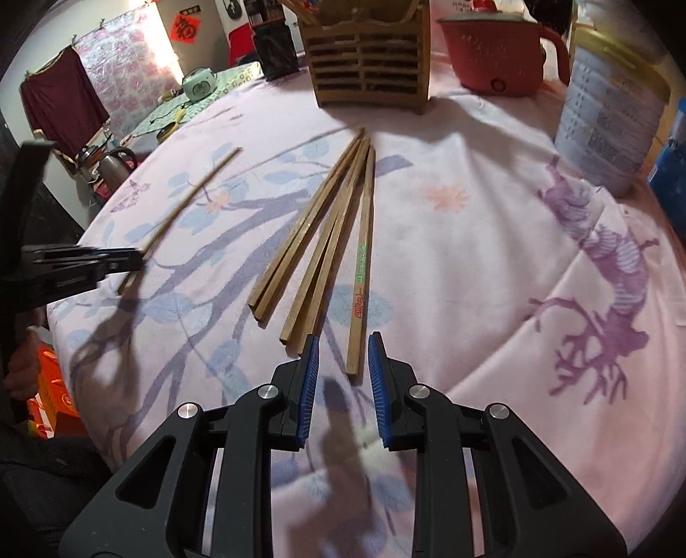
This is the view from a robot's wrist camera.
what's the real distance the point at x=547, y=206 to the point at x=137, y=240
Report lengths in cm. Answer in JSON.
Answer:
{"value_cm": 40.4}
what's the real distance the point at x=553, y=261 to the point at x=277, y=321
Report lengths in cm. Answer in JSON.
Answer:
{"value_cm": 19.6}
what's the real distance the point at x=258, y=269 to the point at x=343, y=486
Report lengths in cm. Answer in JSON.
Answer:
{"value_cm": 14.6}
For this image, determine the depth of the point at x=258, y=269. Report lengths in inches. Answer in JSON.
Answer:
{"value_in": 7.0}
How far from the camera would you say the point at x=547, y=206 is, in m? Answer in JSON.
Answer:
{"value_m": 0.172}
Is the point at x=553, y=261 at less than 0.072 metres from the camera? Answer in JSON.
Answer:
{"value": false}
